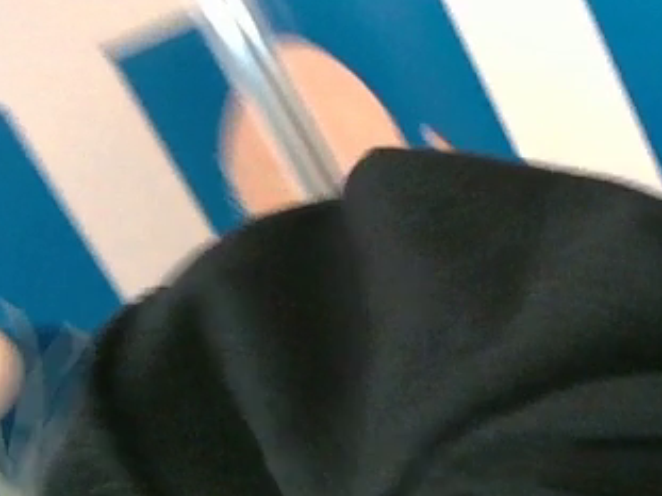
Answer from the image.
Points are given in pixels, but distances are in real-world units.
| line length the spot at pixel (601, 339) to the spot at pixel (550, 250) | 0.02 metres |
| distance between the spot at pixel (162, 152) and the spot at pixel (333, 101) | 0.17 metres |
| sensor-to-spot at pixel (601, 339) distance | 0.08 metres |
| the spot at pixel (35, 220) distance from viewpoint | 0.77 metres |
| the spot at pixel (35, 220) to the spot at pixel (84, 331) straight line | 0.11 metres |
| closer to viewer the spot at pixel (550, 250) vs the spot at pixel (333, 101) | the spot at pixel (550, 250) |
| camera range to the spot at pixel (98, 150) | 0.80 metres |
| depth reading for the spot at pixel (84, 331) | 0.77 metres |
